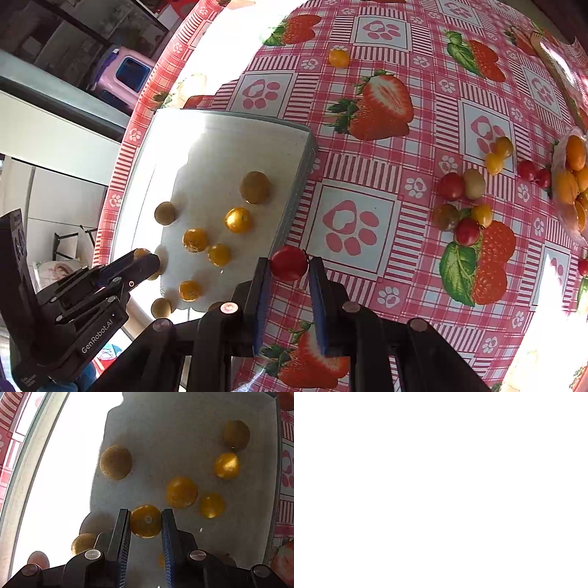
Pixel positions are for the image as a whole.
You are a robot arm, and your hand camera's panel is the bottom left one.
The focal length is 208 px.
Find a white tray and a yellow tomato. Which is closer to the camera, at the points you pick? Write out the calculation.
White tray: at (64, 407), depth ≈ 17.5 cm
Yellow tomato: at (146, 520), depth ≈ 12.0 cm
Comparison: 12.0 < 17.5
Closer: yellow tomato
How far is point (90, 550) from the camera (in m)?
0.08
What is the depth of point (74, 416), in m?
0.17
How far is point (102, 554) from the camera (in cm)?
7.7
